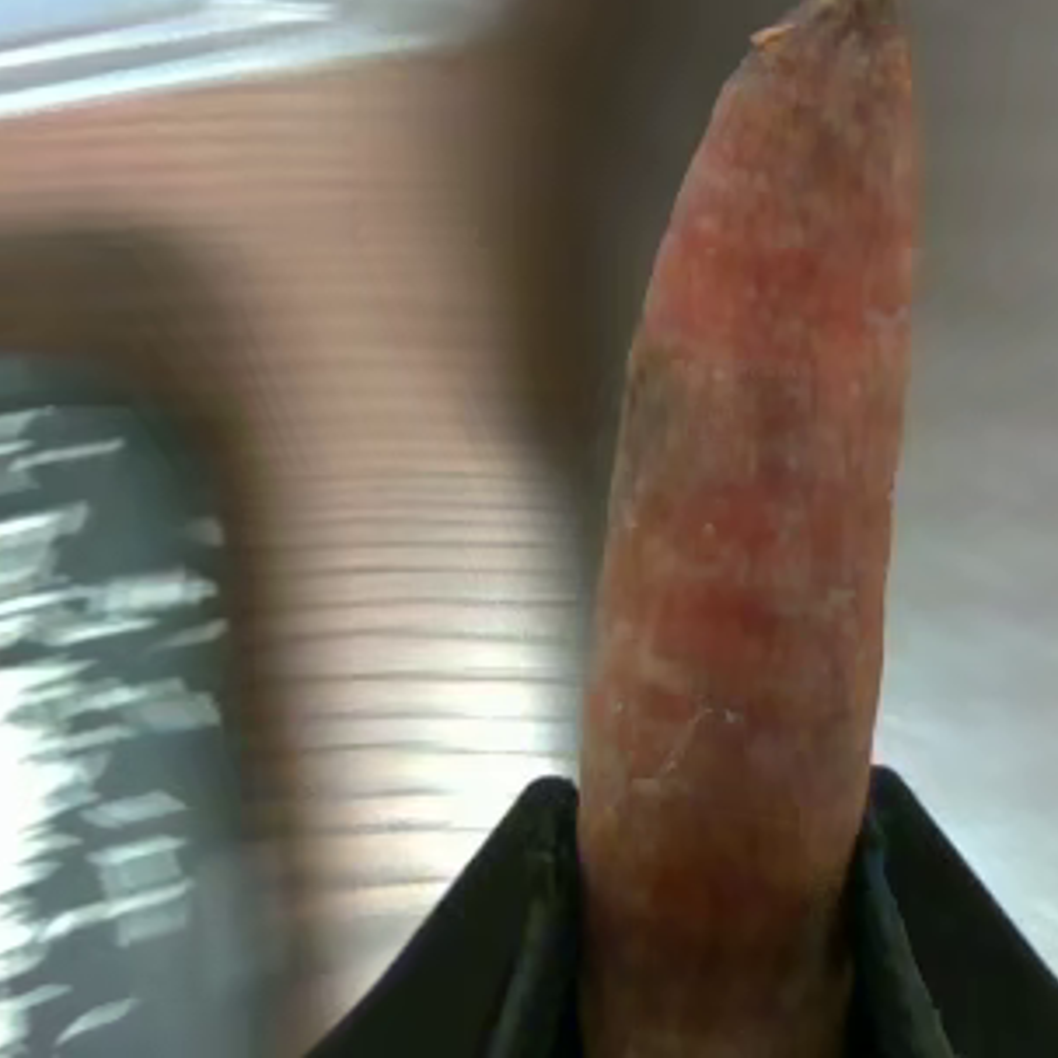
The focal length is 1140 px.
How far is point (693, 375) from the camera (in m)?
0.07
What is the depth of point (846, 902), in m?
0.08
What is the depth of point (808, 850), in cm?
7.4
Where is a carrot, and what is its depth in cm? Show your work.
Pixel: (752, 476)
Opposite edges: (617, 477), (892, 504)
Size in pixels = sqrt((892 - 617)**2 + (504 - 477)**2) = 276 px
Real size ~ 1.9 cm
Depth = focal length * real size / size in pixels = 1140 * 1.9 / 276 = 7.8 cm
